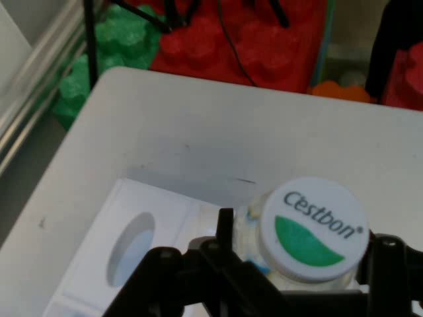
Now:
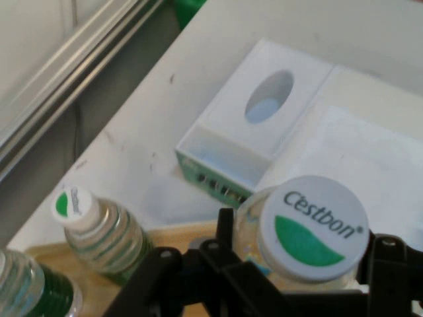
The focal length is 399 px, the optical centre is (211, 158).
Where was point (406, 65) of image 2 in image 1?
[276, 164]
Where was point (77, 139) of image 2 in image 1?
out of view
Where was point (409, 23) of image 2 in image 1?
[274, 116]
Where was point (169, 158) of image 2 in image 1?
out of view
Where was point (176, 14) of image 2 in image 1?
[59, 124]
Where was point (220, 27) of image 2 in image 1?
[90, 151]
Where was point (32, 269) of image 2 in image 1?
out of view
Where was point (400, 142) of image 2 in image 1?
hidden
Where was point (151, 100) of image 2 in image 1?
[21, 254]
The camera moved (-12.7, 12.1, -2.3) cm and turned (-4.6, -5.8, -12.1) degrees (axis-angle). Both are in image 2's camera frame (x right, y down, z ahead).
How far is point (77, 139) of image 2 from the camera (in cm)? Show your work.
In image 1: out of view, so can't triangulate
Estimated depth ≈ 87.0 cm
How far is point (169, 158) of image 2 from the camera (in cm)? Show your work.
In image 1: out of view, so can't triangulate
Estimated depth ≈ 54.2 cm
